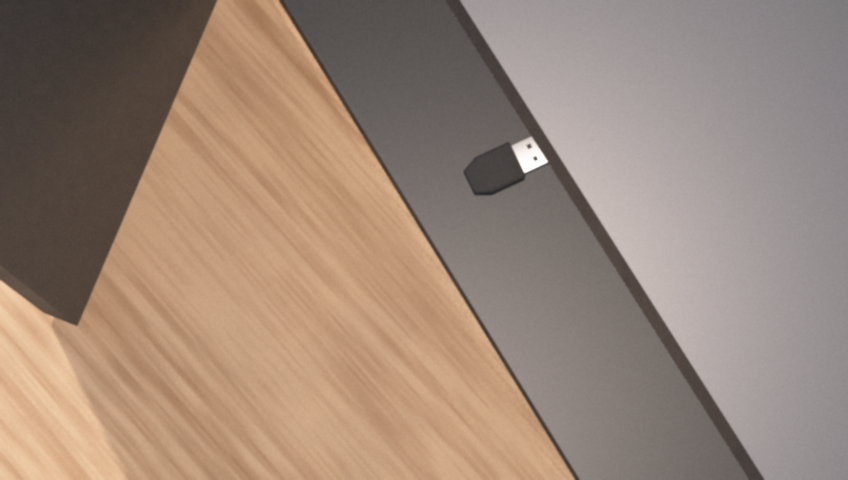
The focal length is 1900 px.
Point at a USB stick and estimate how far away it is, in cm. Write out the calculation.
Position in the image: (503, 166)
Endpoints: (496, 147), (513, 184)
Apparent size = sqrt((513 - 496)^2 + (184 - 147)^2) = 41 px
Real size ≈ 1.6 cm
Distance = focal length * real size / apparent size = 1900 * 1.6 / 41 = 74.1 cm
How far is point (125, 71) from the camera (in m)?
0.649
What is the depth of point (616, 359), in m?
0.713
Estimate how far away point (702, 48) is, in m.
0.414
